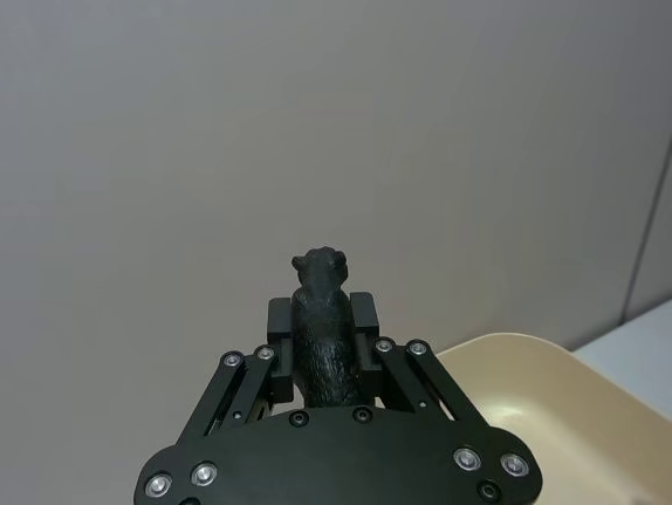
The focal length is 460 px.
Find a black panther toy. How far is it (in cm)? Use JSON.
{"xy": [323, 322], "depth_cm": 16.7}
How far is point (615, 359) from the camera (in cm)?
47.4
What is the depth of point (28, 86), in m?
0.182
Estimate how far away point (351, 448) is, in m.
0.114
